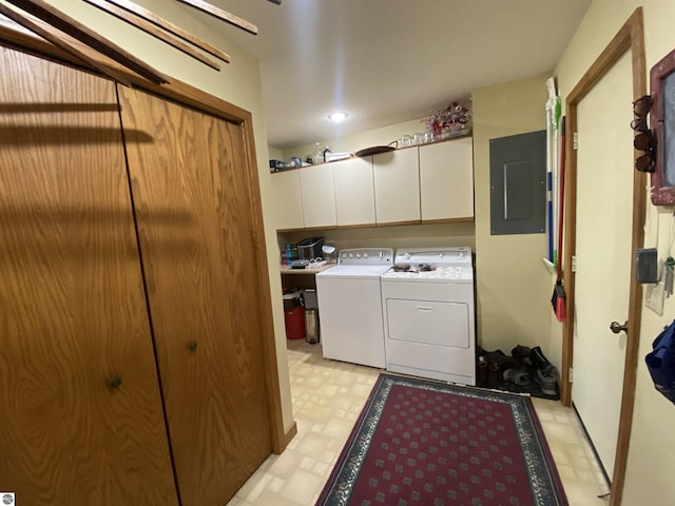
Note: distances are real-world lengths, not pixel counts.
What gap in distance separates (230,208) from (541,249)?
2.23 m

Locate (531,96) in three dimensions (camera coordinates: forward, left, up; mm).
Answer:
(2092, -1407, 1139)

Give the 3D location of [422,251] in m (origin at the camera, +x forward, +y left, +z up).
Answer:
(2.92, -0.86, 0.02)

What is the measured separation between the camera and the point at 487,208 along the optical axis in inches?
91.1

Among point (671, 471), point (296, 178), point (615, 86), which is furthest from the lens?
point (296, 178)

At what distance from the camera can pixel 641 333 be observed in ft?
3.39

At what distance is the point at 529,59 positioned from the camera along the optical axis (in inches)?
71.7

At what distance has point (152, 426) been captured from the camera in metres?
1.11

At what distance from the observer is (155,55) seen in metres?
1.11

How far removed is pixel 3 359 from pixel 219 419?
0.88 meters

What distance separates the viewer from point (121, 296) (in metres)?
1.02

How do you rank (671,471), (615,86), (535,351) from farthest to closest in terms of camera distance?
(535,351)
(615,86)
(671,471)

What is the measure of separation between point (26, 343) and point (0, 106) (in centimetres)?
64

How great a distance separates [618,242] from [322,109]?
209 centimetres

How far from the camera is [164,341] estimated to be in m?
1.16

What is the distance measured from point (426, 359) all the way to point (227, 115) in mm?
2230

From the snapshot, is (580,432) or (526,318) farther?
(526,318)

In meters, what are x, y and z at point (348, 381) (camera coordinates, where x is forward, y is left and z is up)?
(2.46, -0.09, -1.09)

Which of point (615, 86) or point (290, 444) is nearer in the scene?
point (615, 86)

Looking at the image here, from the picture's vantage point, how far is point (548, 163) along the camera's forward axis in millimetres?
2002

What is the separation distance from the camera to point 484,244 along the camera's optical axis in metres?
2.35

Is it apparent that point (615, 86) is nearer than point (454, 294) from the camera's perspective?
Yes

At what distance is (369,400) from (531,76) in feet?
8.64
